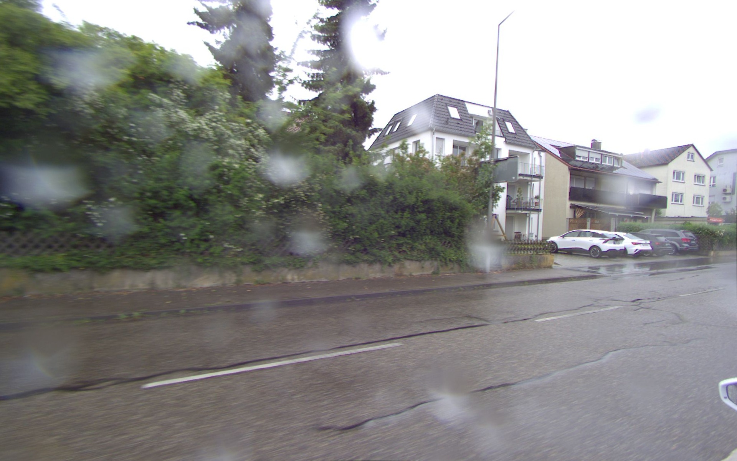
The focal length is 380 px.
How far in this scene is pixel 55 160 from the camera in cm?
728

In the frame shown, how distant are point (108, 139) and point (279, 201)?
3.82m

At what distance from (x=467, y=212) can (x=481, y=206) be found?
75 cm

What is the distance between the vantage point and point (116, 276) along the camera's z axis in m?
7.84

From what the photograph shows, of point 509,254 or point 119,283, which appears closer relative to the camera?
point 119,283

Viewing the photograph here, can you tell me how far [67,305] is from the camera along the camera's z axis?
674cm

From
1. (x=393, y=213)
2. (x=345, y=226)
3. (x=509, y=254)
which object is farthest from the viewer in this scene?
(x=509, y=254)

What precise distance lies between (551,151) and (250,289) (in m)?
35.5

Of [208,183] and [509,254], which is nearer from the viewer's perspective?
[208,183]

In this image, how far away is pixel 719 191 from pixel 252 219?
228ft

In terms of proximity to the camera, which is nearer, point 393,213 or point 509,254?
point 393,213

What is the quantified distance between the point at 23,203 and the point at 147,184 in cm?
230

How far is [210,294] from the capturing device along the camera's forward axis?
8.73 meters

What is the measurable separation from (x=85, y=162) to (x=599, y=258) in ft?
74.8

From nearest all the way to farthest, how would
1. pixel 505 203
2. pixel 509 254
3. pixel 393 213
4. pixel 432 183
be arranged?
pixel 393 213 → pixel 432 183 → pixel 509 254 → pixel 505 203

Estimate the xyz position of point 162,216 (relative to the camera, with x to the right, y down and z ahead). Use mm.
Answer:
(-4735, -376, 8581)

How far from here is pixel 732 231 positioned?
2764 centimetres

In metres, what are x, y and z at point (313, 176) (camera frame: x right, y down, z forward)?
(-1.52, -1.45, 9.99)

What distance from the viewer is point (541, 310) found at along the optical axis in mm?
7165

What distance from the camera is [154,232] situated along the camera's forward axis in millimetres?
8189

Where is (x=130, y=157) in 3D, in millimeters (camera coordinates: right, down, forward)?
(-5060, -1528, 7936)

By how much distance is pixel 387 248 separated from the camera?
37.3ft

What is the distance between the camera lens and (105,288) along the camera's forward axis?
25.5 feet
